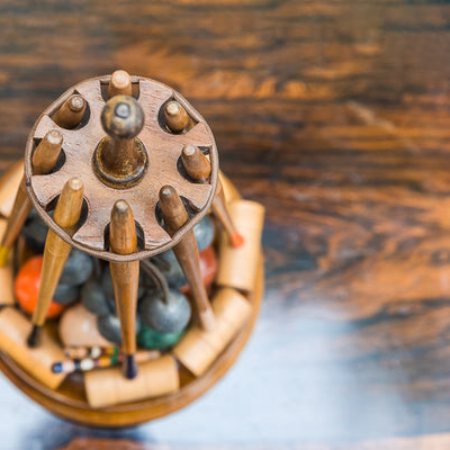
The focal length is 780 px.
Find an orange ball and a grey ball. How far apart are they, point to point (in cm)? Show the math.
Orange ball: pixel (32, 288), depth ≈ 46.6 cm
Grey ball: pixel (165, 312), depth ≈ 43.9 cm
Gap in the image plane ≈ 7.9 cm
Depth gap = 46.6 − 43.9 = 2.7 cm
Distance = √(gap in the image plane² + depth gap²) = √(7.9² + 2.7²) = 8.3 cm
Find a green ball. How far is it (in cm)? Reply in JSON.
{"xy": [156, 339], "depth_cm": 47.1}
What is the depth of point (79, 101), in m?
0.38
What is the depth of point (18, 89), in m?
0.63
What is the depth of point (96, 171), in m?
0.37
